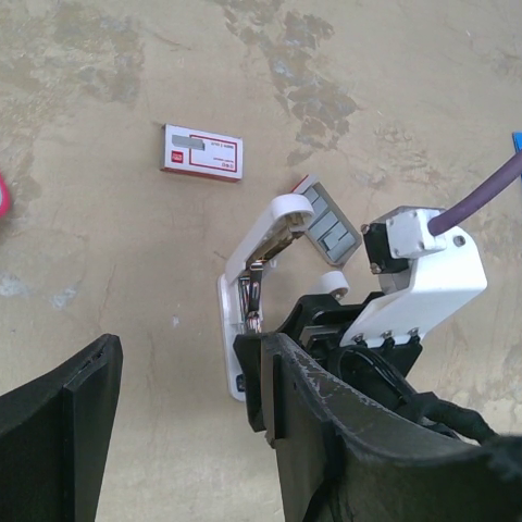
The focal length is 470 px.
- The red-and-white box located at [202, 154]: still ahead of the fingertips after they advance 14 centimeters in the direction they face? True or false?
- true
